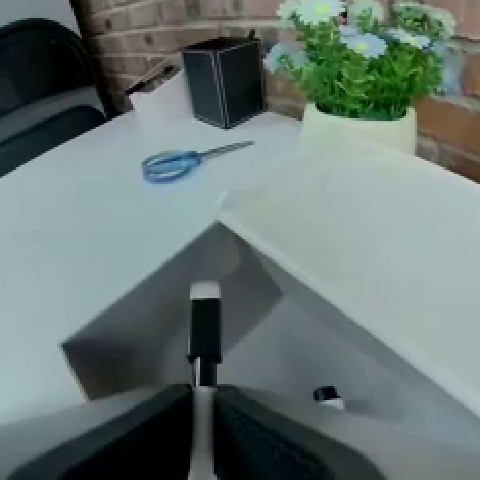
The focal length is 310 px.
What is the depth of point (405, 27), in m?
0.230
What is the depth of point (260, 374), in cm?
18.3
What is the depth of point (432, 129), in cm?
30.3
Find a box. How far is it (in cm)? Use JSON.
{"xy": [227, 76], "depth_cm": 40.5}
